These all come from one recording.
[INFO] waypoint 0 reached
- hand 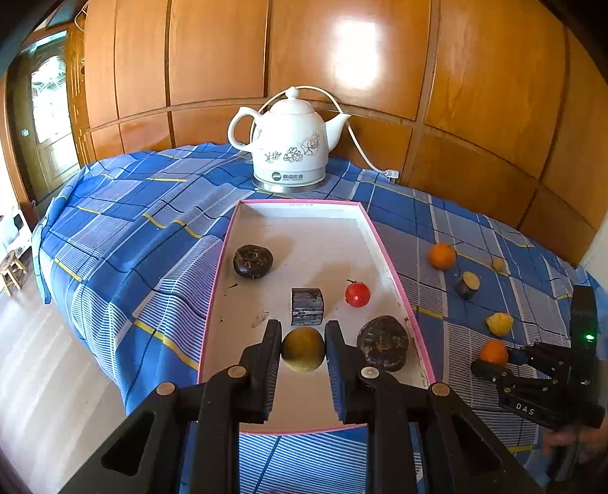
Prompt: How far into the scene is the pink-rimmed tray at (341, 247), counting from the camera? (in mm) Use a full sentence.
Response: Relative to the camera, the pink-rimmed tray at (341, 247) sits at a depth of 316 millimeters.

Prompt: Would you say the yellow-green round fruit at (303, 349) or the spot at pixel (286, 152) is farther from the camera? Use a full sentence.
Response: Of the yellow-green round fruit at (303, 349) and the spot at pixel (286, 152), the one farther from the camera is the spot at pixel (286, 152).

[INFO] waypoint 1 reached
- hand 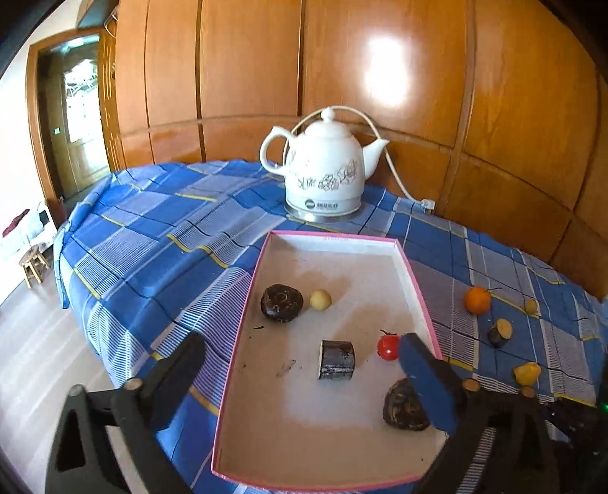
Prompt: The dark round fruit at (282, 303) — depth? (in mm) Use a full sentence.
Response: Seen from the camera, the dark round fruit at (282, 303) lies at a depth of 234 millimeters.

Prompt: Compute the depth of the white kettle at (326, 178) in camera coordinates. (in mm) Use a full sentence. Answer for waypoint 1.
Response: The distance from the camera to the white kettle at (326, 178) comes out to 375 millimeters.

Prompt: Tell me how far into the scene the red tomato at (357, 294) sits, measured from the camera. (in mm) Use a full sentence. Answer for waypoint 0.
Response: Measured from the camera, the red tomato at (357, 294) is 228 millimeters away.

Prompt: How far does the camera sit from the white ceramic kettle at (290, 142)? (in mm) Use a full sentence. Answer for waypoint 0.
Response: In camera coordinates, the white ceramic kettle at (290, 142) has a depth of 380 millimeters.

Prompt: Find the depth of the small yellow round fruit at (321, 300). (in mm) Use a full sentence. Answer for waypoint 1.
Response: From the lens, the small yellow round fruit at (321, 300) is about 244 millimeters away.

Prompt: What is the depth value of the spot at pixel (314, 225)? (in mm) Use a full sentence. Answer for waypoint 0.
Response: The spot at pixel (314, 225) is at a depth of 349 millimeters.

